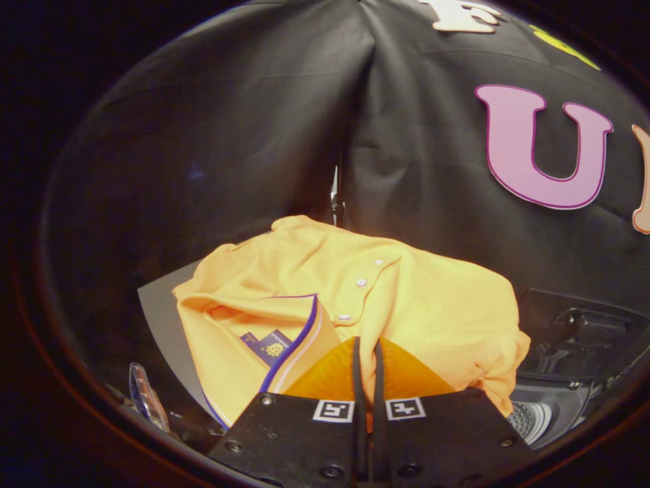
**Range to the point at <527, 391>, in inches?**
6.7 inches

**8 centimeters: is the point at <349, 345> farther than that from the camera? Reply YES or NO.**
YES

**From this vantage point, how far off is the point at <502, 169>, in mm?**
324 millimeters

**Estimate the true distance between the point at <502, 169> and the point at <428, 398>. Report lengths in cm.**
48.5 centimeters

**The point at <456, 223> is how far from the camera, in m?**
0.446 meters

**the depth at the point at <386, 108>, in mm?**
418 millimeters

